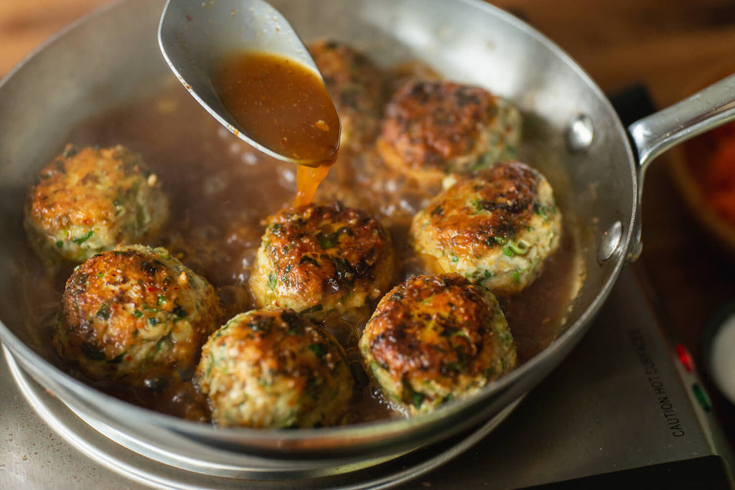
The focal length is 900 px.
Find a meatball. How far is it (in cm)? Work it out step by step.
Location: (135, 317)
Edge pixels: (54, 325), (219, 310)
Span in the image = √((219 − 54)² + (325 − 310)²) = 166 px
Physical span ≈ 5.3 cm
Depth = focal length × physical span ÷ span in the image = 900 × 5.3 ÷ 166 = 28.7 cm
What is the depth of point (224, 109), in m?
0.323
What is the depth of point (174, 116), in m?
0.383
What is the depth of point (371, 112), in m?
0.374
